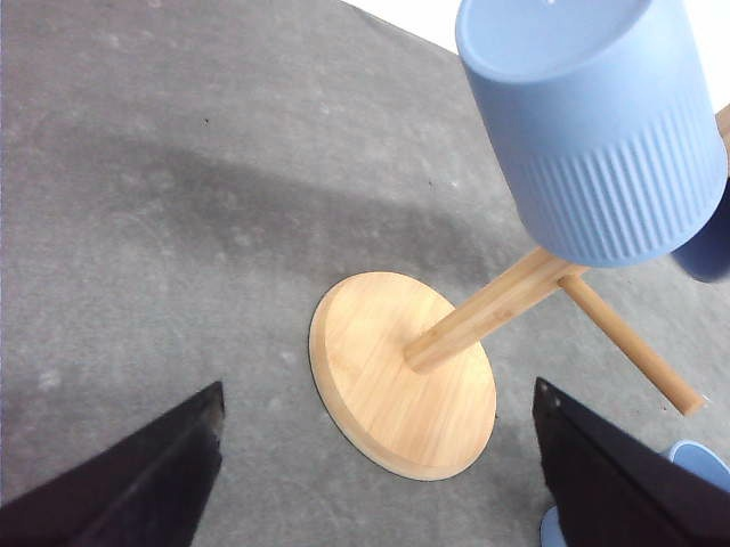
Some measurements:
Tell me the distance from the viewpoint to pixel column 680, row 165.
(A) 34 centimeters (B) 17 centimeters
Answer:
B
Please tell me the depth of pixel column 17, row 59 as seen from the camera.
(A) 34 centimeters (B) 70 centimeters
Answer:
A
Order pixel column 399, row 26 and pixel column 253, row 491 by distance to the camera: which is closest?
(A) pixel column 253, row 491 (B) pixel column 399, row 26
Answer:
A
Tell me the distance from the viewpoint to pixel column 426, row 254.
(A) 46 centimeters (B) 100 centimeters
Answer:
A
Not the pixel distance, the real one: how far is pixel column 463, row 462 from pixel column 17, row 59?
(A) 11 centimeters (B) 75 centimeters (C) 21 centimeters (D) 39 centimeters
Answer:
D
